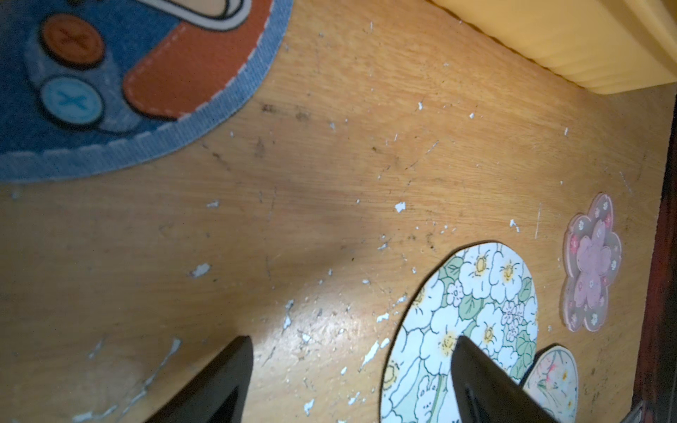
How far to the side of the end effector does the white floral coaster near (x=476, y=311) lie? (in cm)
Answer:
right by 10.4 cm
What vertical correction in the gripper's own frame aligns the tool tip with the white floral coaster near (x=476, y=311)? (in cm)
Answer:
down by 5.9 cm
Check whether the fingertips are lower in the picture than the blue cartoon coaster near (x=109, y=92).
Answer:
yes
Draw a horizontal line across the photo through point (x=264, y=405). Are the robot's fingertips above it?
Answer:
yes
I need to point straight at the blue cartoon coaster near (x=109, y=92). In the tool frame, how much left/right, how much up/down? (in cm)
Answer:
left by 7.5 cm, up by 8.6 cm
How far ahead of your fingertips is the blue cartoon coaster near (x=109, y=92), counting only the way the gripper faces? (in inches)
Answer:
around 0.9 in
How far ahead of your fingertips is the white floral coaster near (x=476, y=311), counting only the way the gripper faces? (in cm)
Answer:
around 6.7 cm
